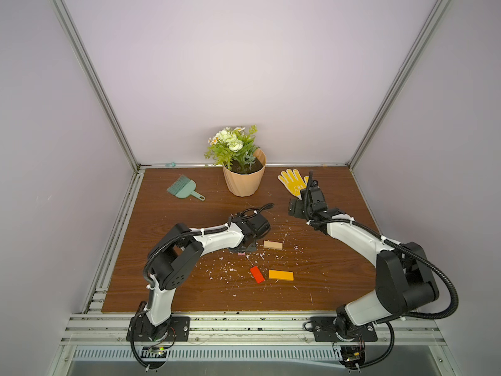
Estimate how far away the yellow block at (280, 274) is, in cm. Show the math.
Edge pixels: (268, 273), (293, 276)
Actual size ≈ 9.3 cm
Size in the image = √((293 − 268)² + (276 − 273)²) = 25 px
Focal length ≈ 230 px
Distance = focal length × actual size / size in the image = 230 × 9.3 / 25 = 85.6 cm
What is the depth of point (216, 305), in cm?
80.1
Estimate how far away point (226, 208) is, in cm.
106.8
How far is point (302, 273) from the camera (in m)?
0.869
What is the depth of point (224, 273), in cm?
86.8
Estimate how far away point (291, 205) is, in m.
0.858
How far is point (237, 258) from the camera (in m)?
0.907
